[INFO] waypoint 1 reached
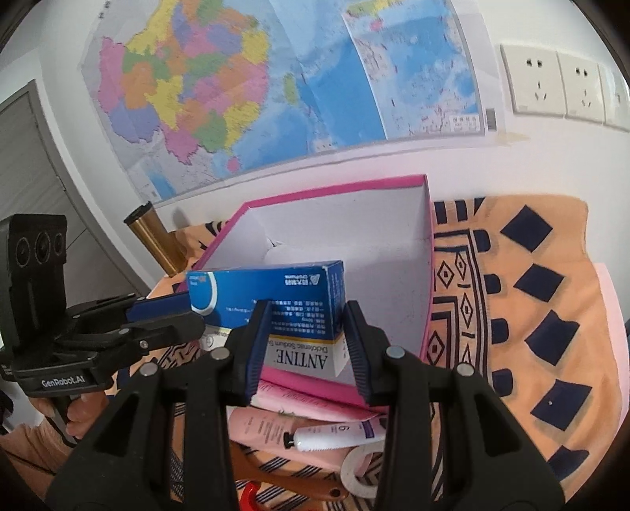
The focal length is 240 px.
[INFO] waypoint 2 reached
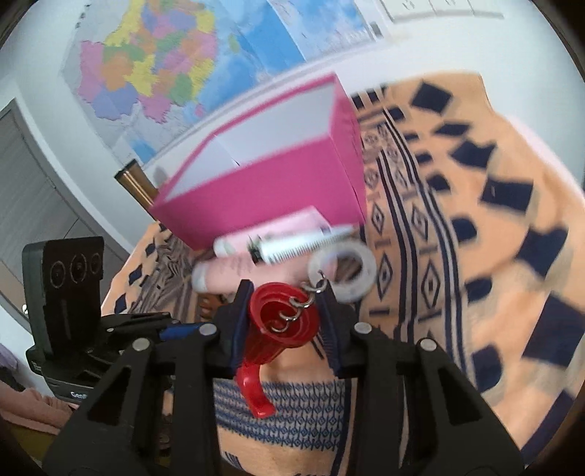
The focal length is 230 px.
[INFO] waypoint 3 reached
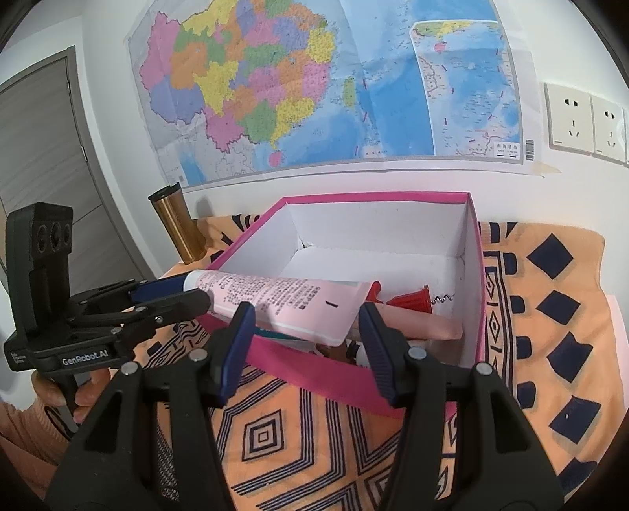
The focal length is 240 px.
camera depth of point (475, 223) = 20.2cm
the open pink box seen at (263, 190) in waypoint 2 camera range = 21.5cm
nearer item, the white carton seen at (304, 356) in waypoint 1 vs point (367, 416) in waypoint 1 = The white carton seen at (304, 356) in waypoint 1
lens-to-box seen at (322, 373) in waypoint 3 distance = 16.1cm
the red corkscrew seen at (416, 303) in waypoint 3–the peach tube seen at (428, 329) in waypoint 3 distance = 4.6cm
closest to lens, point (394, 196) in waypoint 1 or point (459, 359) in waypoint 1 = Point (459, 359) in waypoint 1
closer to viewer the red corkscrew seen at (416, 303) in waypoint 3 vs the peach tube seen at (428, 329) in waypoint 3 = The peach tube
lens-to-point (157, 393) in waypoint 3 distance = 6.0cm
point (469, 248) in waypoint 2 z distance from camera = 13.9cm
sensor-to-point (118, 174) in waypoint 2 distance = 48.6cm
